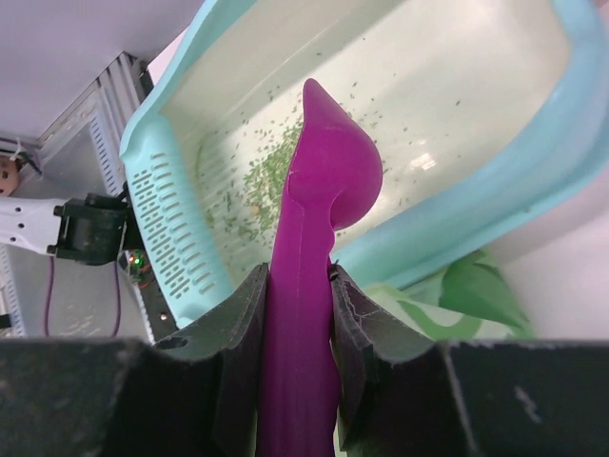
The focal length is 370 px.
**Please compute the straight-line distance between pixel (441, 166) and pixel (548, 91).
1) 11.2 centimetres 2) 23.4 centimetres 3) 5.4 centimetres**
1

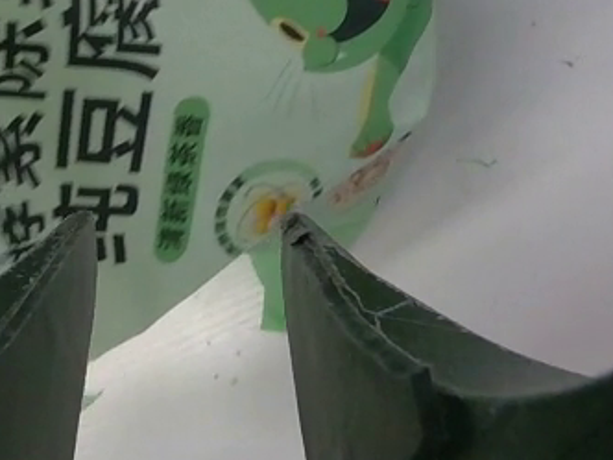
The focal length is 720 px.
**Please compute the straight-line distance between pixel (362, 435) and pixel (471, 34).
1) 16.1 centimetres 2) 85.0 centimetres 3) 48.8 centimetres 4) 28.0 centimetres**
4

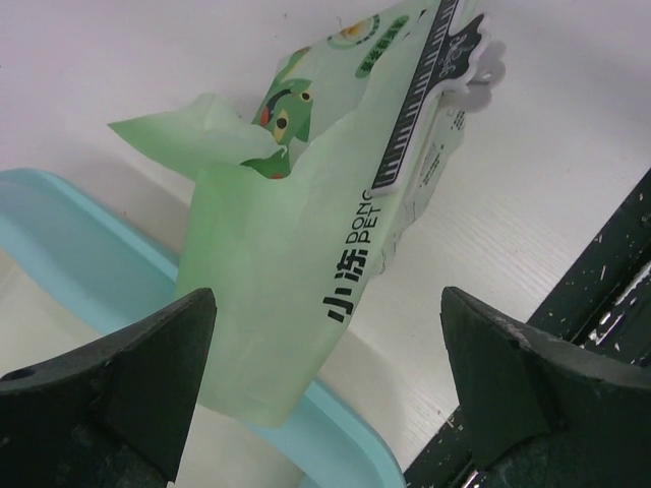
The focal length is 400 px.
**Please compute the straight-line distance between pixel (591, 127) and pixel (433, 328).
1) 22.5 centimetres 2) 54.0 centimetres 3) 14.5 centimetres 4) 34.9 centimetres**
1

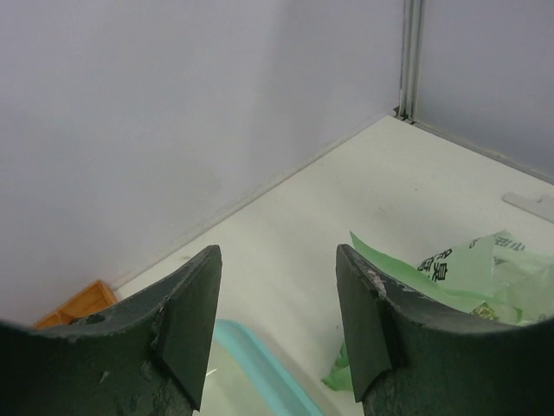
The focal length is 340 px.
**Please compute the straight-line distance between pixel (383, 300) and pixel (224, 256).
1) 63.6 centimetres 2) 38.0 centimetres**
1

